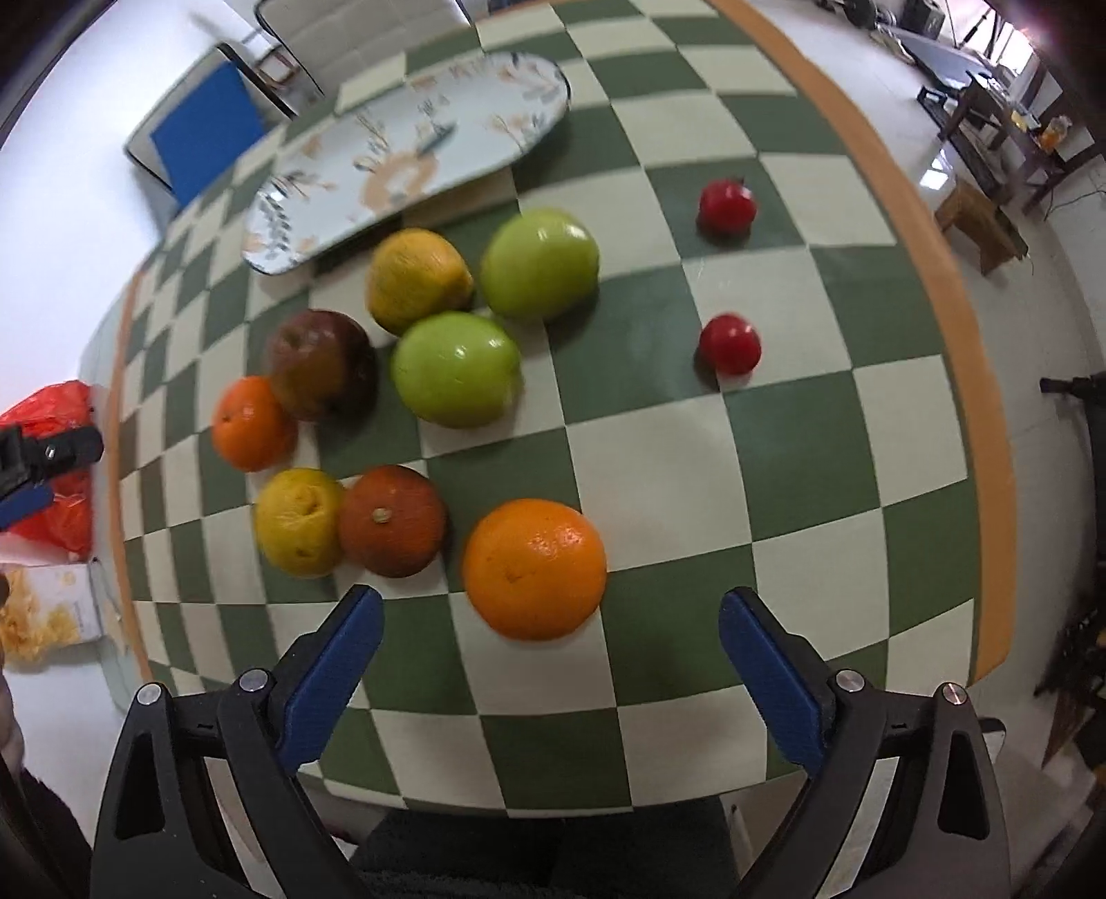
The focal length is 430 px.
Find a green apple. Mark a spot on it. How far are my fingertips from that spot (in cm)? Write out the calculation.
Where the fingertips would meet: pixel (552, 587), depth ≈ 12.9 cm
Green apple: pixel (457, 367), depth ≈ 17.9 cm
Ahead = object depth - fingertip depth = 17.9 - 12.9 = 5.0 cm
Right of the fingertips ≈ -4.1 cm
Down from the fingertips ≈ -8.1 cm
Total distance = √(ahead² + right² + down²) = √(5.0² + (-4.1)² + (-8.1)²) = 10.4 cm
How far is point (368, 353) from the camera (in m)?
0.224
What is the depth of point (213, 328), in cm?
28.5
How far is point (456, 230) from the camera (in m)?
0.233
